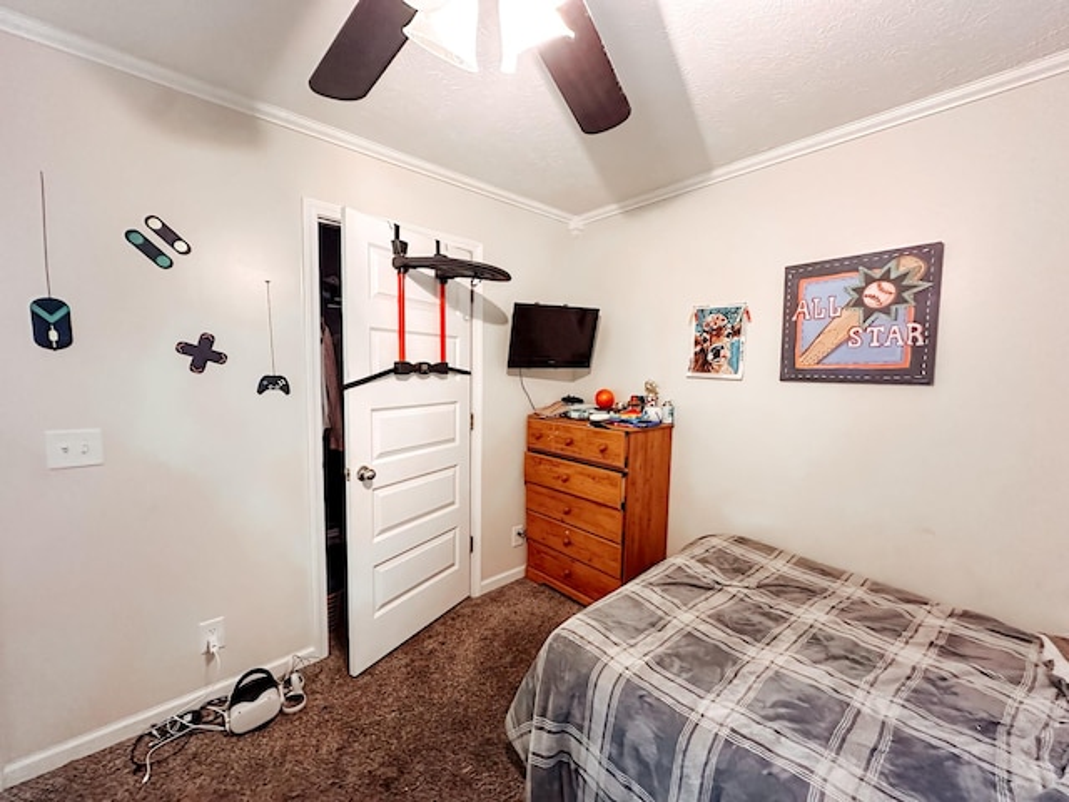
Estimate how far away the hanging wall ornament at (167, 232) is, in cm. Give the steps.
Edges: (146, 216), (189, 254)
Actual span ≈ 20.9 cm
Span in the image = sqrt((189 - 146)^2 + (254 - 216)^2) = 57 px
Focal length ≈ 410 px
Distance = focal length * actual span / span in the image = 410 * 20.9 / 57 = 150.3 cm
